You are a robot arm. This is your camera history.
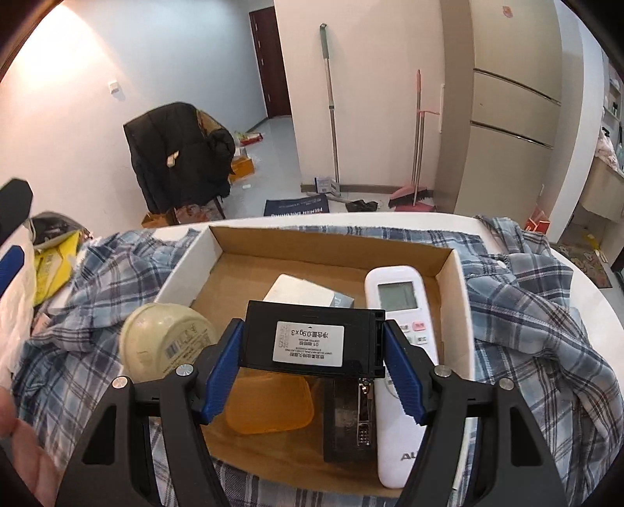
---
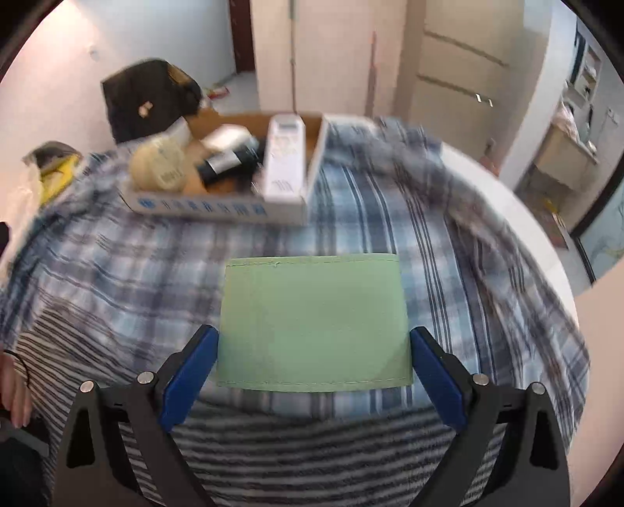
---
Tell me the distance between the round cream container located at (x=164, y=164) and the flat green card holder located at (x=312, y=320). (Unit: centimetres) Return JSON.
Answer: {"estimate_cm": 25.2}
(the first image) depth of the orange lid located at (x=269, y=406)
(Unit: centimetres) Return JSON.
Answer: {"estimate_cm": 14.3}
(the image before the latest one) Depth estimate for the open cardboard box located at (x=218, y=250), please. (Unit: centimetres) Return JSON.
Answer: {"estimate_cm": 24.6}
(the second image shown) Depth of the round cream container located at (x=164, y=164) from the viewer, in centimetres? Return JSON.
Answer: {"estimate_cm": 22.8}
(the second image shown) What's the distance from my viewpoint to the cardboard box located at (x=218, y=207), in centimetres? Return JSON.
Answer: {"estimate_cm": 21.9}
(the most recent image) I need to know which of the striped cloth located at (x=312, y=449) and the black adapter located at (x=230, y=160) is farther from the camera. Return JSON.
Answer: {"estimate": "black adapter"}
